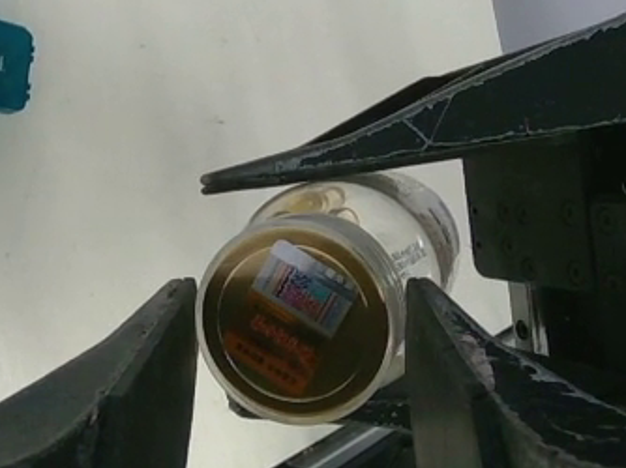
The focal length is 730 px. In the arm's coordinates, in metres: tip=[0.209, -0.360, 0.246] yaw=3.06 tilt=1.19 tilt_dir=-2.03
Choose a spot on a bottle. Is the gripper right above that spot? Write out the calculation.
Bottle: pixel (302, 294)
Spot straight below the gripper: (299, 295)
Error right in the image ~ -0.009 m
Error up in the image ~ -0.001 m
Image right, in the arm's axes = (cos(yaw), sin(yaw)) = (cos(3.06), sin(3.06)) = (-0.997, 0.082)
Image up, in the arm's axes = (-sin(yaw), cos(yaw)) = (-0.082, -0.997)
Move = error right * image right + error up * image up = -0.009 * (-0.997, 0.082) + (-0.001) * (-0.082, -0.997) = (0.009, 0.000) m
Goal = tip + move = (0.209, -0.360) + (0.009, 0.000) = (0.218, -0.360) m
Length of the move = sqrt(0.009**2 + 0.000**2) = 0.009 m
Lined up (within 0.02 m)? 0.009 < 0.02, so yes
